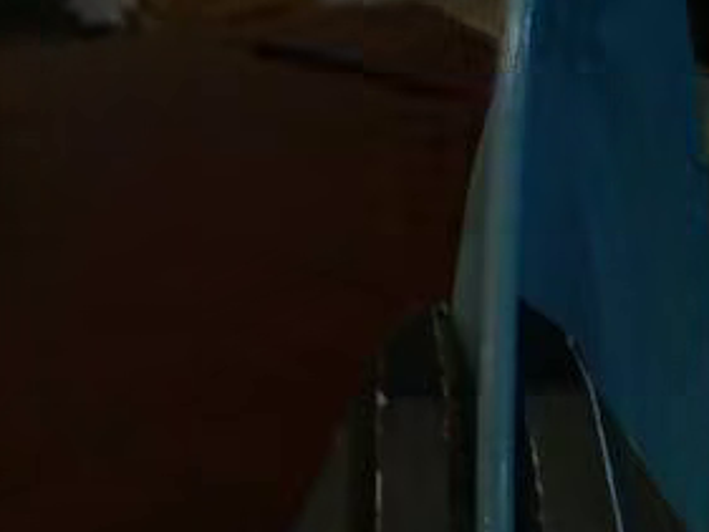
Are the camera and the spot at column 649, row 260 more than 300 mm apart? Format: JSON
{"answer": false}

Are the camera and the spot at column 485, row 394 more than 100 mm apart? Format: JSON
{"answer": false}

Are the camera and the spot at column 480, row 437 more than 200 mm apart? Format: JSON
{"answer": false}

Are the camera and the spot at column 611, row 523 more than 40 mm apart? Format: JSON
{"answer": true}

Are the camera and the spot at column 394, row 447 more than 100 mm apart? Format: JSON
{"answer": false}

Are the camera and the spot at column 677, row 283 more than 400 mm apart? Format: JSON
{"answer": false}

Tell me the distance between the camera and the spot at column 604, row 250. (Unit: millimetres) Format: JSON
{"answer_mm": 180}

